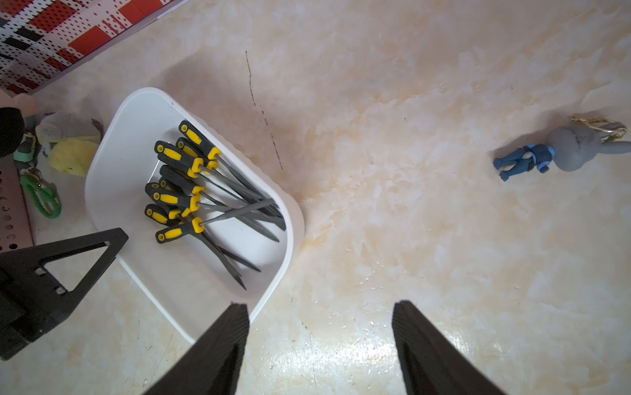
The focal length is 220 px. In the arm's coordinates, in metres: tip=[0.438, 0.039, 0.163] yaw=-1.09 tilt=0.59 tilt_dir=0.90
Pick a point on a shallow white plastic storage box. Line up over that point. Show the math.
Shallow white plastic storage box: pixel (123, 169)
Spot straight below the gripper: (354, 256)
Error right in the image ≈ -0.277 m
Error up in the image ≈ 0.089 m
Image right, in the arm's axes = (cos(yaw), sin(yaw)) = (cos(-1.09), sin(-1.09)) = (0.462, -0.887)
Image up, in the arm's axes = (-sin(yaw), cos(yaw)) = (0.887, 0.462)
Move = error right × image right + error up × image up = -0.277 × (0.462, -0.887) + 0.089 × (0.887, 0.462) = (-0.049, 0.287) m
Target = tip + move = (0.438, 0.039) + (-0.049, 0.287) = (0.389, 0.326) m
Distance to move = √((-0.049)² + 0.287²) = 0.291 m
Lined up before the move (within 0.02 m)? 0.291 ≥ 0.02, so no
